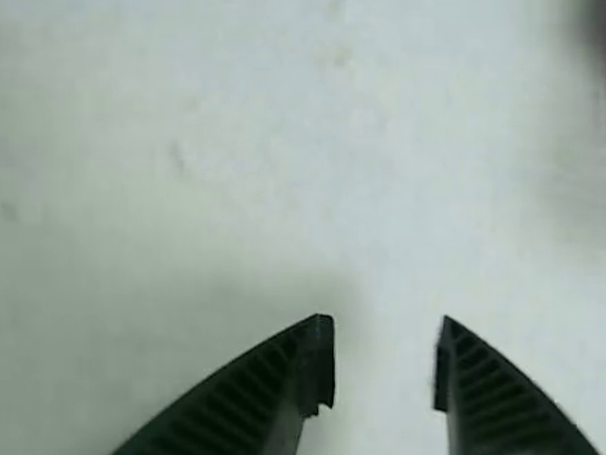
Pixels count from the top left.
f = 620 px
Checking the point at (67, 369) against the point at (324, 67), the one with less depth is the point at (67, 369).
The camera sees the point at (499, 397) at a depth of 10.2 cm.
The camera is separated from the point at (50, 164) by 16.5 cm.
